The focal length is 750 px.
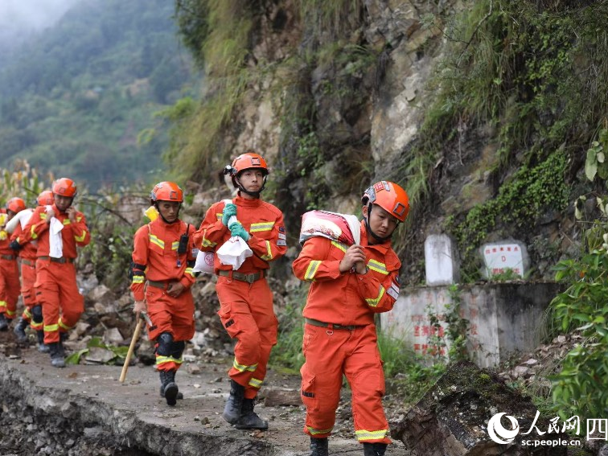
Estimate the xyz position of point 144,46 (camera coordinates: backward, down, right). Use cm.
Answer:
(-6016, -1467, -1288)

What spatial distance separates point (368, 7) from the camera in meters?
11.0

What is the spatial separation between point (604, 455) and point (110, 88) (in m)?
54.6

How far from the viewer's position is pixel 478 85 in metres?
8.78

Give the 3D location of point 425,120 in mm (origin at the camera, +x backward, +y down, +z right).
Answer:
(-9589, -1385, 1556)

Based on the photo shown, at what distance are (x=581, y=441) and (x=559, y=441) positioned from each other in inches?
27.5

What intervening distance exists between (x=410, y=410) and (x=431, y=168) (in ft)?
16.0

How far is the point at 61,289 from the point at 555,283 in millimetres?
6045

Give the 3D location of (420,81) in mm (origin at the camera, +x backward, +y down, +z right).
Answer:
(-10105, -1982, 1574)

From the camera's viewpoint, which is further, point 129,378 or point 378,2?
point 378,2

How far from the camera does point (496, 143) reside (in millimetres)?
8692

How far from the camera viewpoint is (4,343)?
432 inches

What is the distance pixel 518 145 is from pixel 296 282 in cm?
435

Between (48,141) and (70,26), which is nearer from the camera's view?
(48,141)

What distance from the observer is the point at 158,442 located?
6091mm

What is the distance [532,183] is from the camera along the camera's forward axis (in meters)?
8.03

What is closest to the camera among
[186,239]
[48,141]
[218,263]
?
[218,263]

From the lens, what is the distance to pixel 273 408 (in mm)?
7179

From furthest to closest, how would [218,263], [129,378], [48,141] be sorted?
[48,141] → [129,378] → [218,263]

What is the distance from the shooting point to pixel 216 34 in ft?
48.7

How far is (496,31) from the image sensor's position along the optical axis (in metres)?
8.76

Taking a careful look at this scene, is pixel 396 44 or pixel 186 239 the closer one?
pixel 186 239

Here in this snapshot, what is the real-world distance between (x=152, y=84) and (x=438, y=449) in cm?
4960
